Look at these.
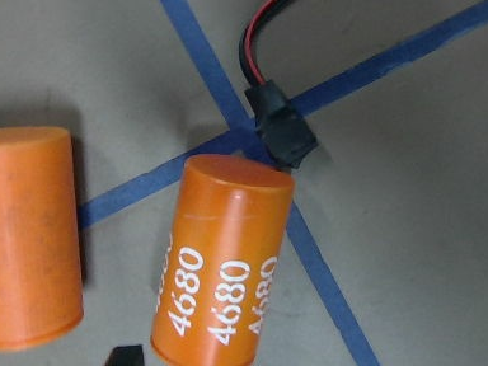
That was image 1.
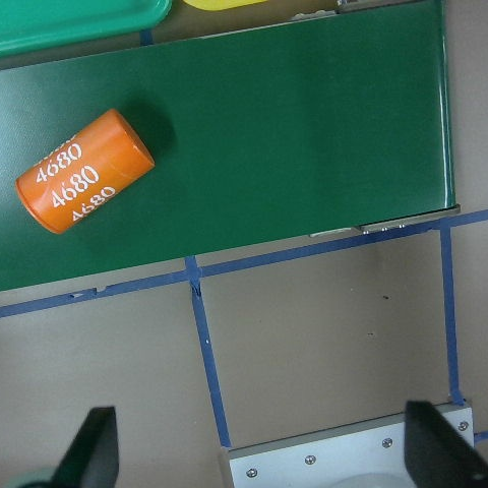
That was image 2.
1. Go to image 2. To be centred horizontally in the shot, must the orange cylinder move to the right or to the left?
right
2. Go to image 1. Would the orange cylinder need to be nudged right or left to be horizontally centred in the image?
right
